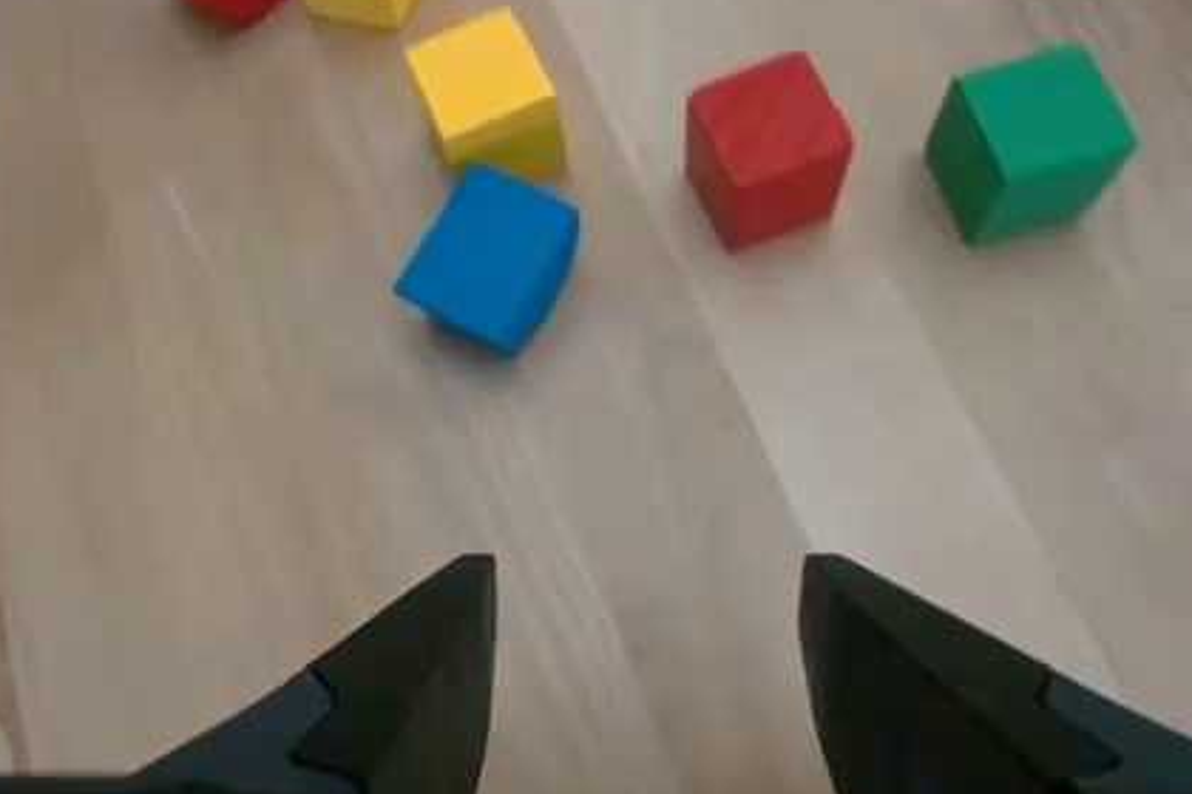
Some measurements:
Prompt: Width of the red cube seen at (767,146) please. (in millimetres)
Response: I'd say 39 millimetres.

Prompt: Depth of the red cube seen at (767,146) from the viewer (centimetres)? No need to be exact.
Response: Depth: 21 centimetres.

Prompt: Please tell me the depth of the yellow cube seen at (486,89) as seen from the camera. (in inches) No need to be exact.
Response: That's 9 inches.

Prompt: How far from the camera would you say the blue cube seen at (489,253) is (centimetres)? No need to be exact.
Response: Maybe 22 centimetres.

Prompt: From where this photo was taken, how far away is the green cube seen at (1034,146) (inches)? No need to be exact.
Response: Looks like 8 inches.

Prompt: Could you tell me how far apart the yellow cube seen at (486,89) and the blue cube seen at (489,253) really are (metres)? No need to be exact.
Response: Somewhere around 0.04 metres.

